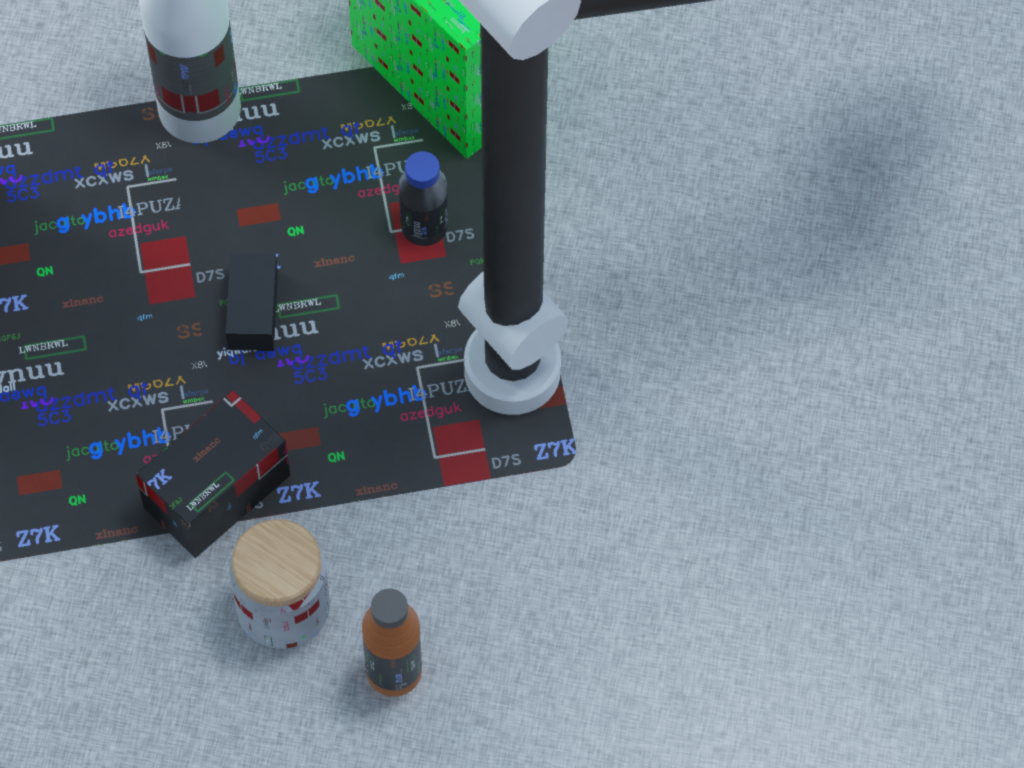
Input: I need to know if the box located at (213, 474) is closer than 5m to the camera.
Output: yes
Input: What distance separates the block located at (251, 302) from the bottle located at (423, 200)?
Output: approximately 0.2m
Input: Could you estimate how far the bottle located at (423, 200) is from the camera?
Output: approximately 2.9m
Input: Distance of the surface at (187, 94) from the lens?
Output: approximately 2.9m
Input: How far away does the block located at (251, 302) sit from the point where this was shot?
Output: approximately 2.9m
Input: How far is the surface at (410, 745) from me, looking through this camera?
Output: approximately 2.8m
